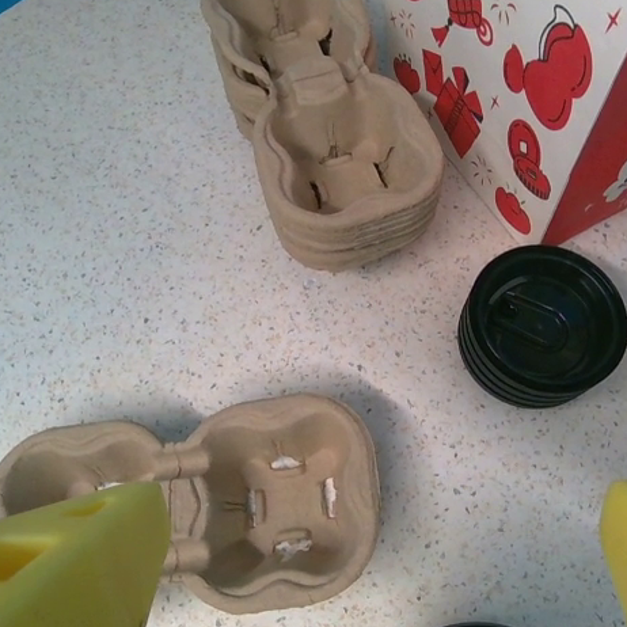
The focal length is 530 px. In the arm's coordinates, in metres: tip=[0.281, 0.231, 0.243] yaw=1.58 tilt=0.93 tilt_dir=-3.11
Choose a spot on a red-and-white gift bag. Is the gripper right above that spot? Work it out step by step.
Red-and-white gift bag: at (565, 91)
Where the gripper would land: (398, 558)
Error right in the picture: about 0.091 m
Error up in the picture: about 0.208 m
Picture right, in the arm's axes = (cos(yaw), sin(yaw)) = (cos(1.58), sin(1.58)) = (-0.009, 1.000)
Picture up, in the arm's axes = (-sin(yaw), cos(yaw)) = (-1.000, -0.009)
Move = error right * picture right + error up * picture up = 0.091 * (-0.009, 1.000) + 0.208 * (-1.000, -0.009) = (-0.209, 0.089) m
New position = tip + move = (0.281, 0.231) + (-0.209, 0.089) = (0.072, 0.320) m
Distance to move = sqrt((-0.209)^2 + 0.089^2) = 0.227 m
Lined up (within 0.02 m)? 0.227 >= 0.02, so no
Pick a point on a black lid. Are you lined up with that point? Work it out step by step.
Black lid: at (543, 331)
Where the gripper would land: (398, 558)
Error right in the picture: about 0.088 m
Error up in the picture: about 0.118 m
Picture right, in the arm's axes = (cos(yaw), sin(yaw)) = (cos(1.58), sin(1.58)) = (-0.009, 1.000)
Picture up, in the arm's axes = (-sin(yaw), cos(yaw)) = (-1.000, -0.009)
Move = error right * picture right + error up * picture up = 0.088 * (-0.009, 1.000) + 0.118 * (-1.000, -0.009) = (-0.119, 0.087) m
New position = tip + move = (0.281, 0.231) + (-0.119, 0.087) = (0.162, 0.318) m
Distance to move = sqrt((-0.119)^2 + 0.087^2) = 0.147 m
Lined up (within 0.02 m)? 0.147 >= 0.02, so no
